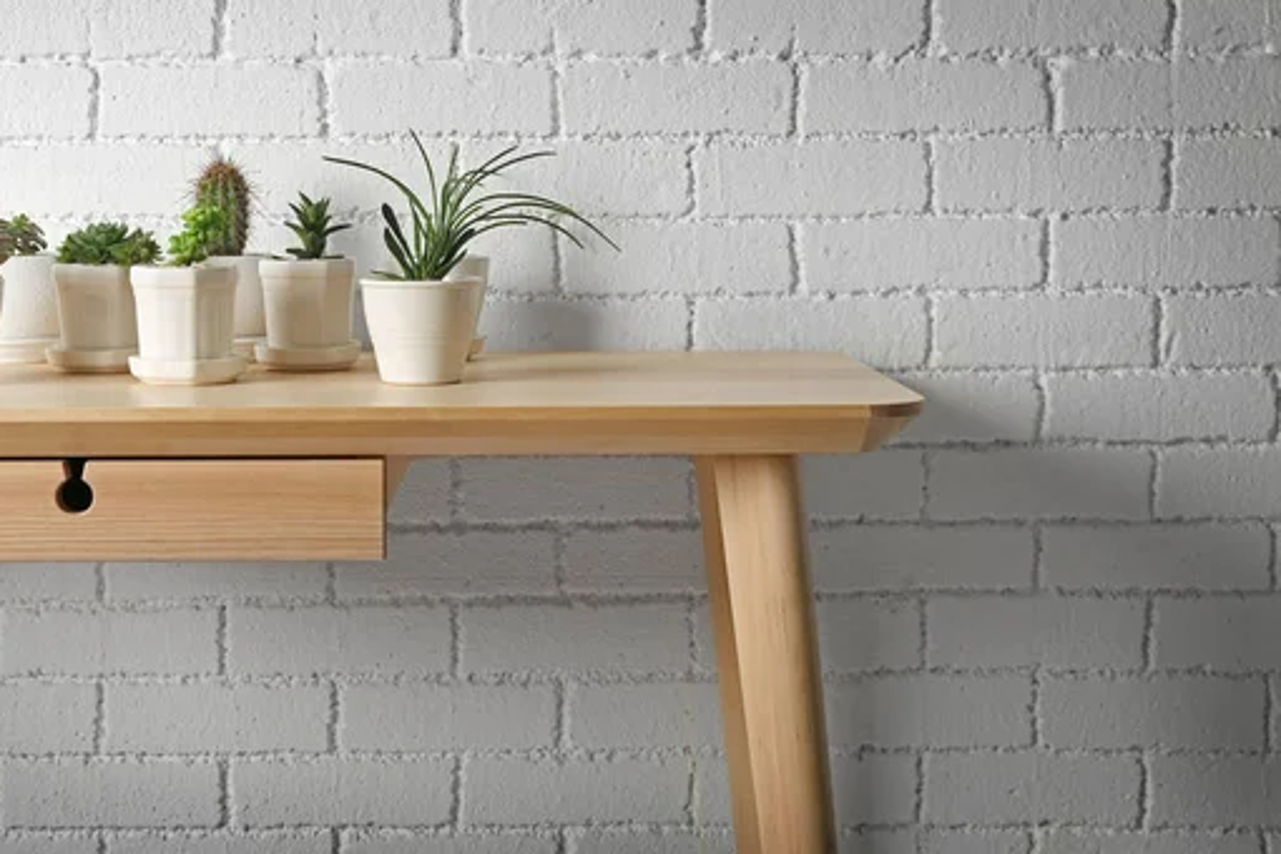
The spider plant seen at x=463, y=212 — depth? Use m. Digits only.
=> 1.9
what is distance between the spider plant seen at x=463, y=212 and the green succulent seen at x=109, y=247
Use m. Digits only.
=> 0.3
